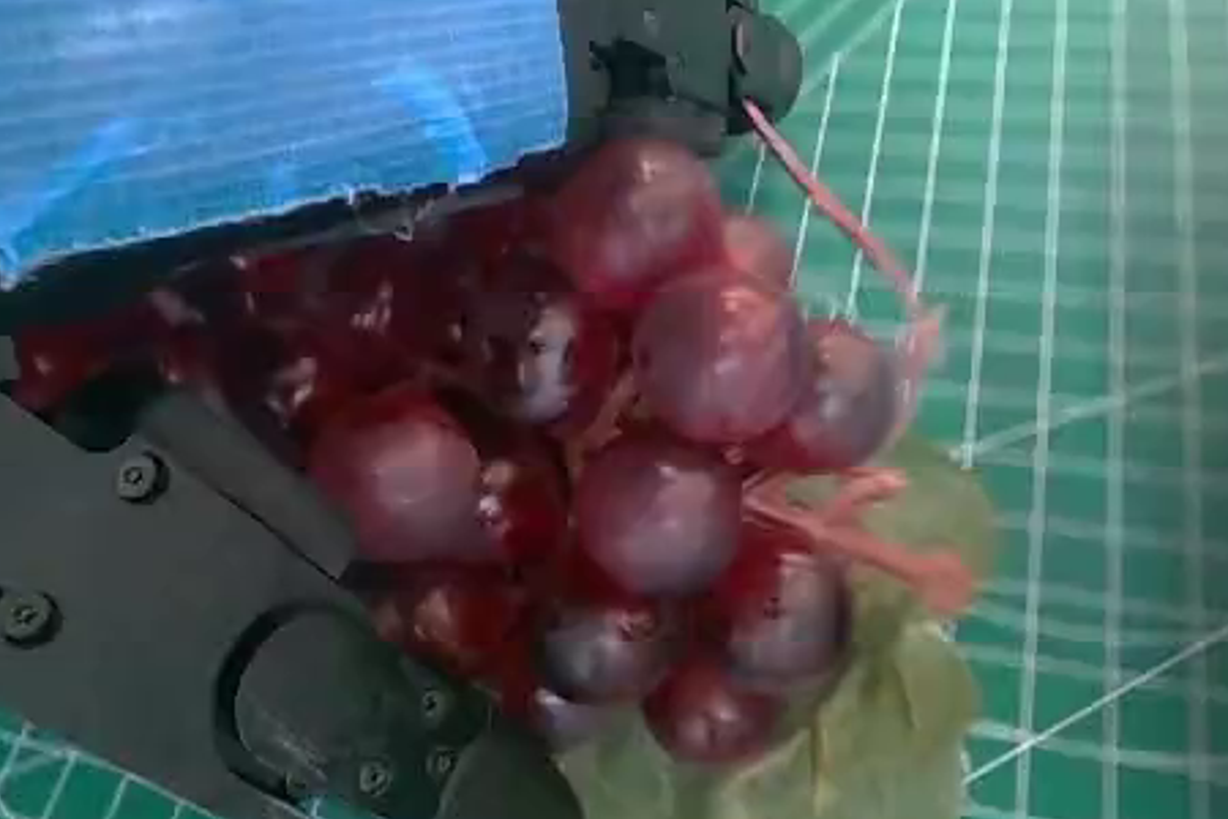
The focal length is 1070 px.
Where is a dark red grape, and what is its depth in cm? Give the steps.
Location: (645, 465)
Edges: (577, 518), (738, 518)
Apparent span = 738 − 577 = 161 px
Real span ≈ 1.6 cm
Depth = focal length × real span / apparent span = 1070 × 1.6 / 161 = 10.6 cm
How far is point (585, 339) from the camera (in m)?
0.11
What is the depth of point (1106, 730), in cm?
12.8
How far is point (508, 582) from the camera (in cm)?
11.2
